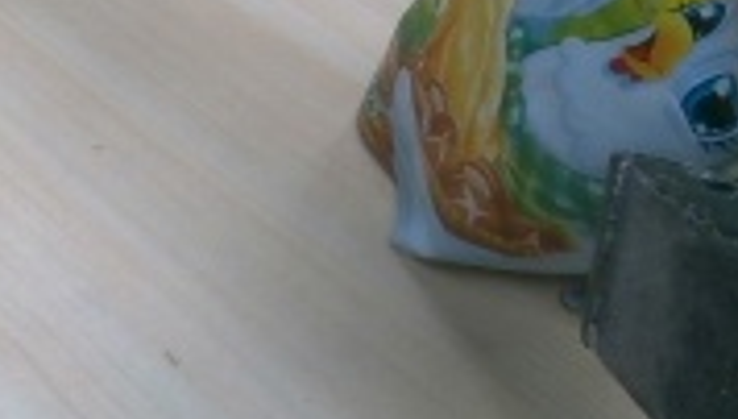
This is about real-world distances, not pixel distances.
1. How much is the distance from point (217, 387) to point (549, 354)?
approximately 7.2 cm
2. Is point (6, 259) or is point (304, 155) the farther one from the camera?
point (304, 155)
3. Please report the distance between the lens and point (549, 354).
approximately 20.6 cm
